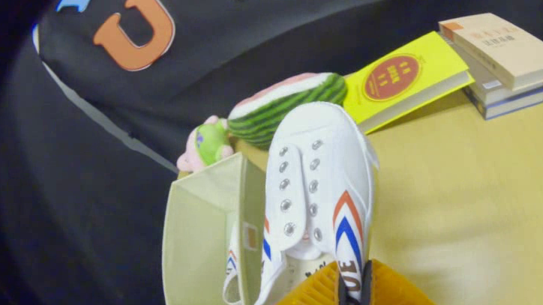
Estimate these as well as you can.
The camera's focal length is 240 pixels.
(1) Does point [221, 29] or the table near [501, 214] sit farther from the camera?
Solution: point [221, 29]
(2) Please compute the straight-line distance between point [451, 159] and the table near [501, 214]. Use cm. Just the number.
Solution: 8.1
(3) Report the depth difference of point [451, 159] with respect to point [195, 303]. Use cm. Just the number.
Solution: -4.5
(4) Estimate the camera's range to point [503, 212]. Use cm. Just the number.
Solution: 12.3
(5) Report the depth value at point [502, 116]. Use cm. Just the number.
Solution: 17.1
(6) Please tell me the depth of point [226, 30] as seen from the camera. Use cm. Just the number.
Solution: 37.6
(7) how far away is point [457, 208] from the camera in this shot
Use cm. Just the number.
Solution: 15.2
